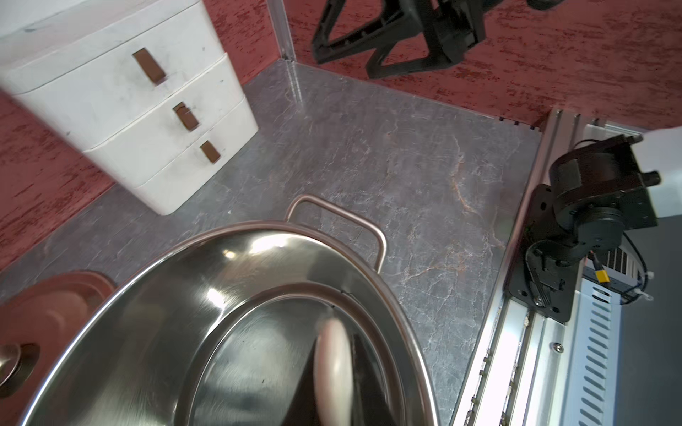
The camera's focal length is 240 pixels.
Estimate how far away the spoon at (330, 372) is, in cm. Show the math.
Physical size ≈ 1.2 cm
Opposite edges: (313, 373), (352, 371)
Size in the image = √((352 - 313)² + (373 - 371)²) = 39 px
Depth = focal length · physical size / size in the image = 240 · 1.2 / 39 = 7.4 cm
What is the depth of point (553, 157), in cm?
43.2
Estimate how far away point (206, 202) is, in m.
0.459
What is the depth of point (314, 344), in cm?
8.6
